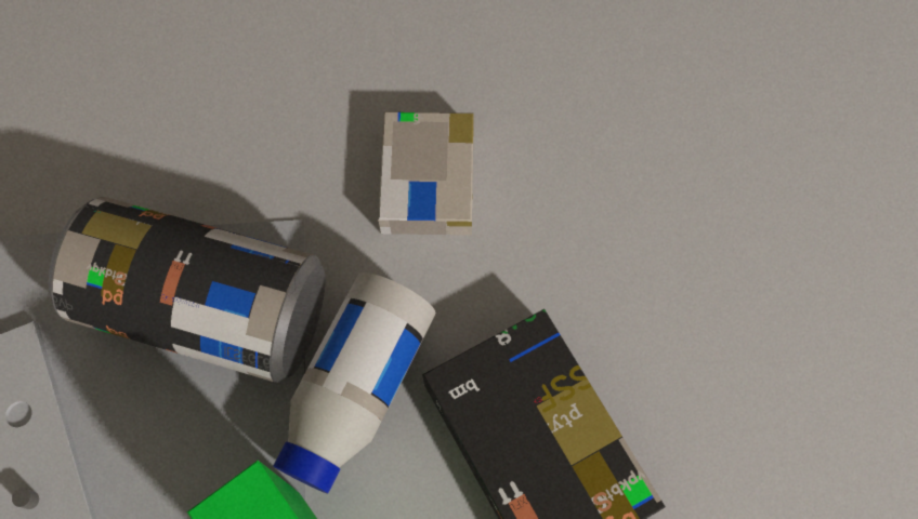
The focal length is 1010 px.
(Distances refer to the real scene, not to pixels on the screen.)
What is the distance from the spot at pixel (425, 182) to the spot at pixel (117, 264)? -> 6.5 inches.
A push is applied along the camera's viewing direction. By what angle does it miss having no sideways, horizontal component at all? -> 20°.
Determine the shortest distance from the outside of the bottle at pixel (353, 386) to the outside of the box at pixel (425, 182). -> 1.4 inches.
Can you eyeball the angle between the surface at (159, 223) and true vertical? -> 48°.
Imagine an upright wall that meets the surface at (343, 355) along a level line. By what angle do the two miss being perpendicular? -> 13°.
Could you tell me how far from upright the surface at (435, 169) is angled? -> 90°.
